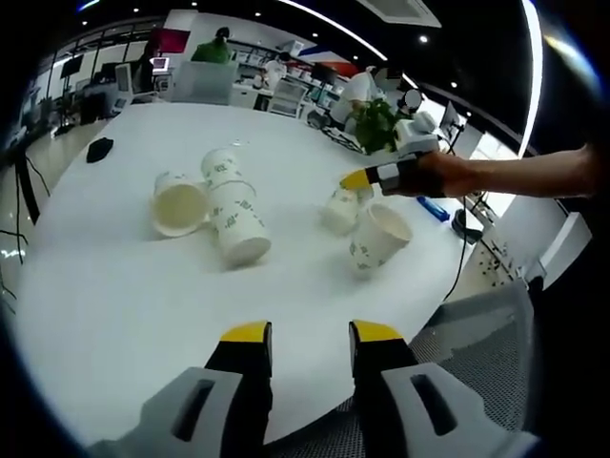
How much is the width of the white paper cup near x=382, y=234? I need it in cm. Roughly is fine. Answer: 6
Let me know the depth of the white paper cup near x=382, y=234. I need it in cm. Roughly is fine. Answer: 24
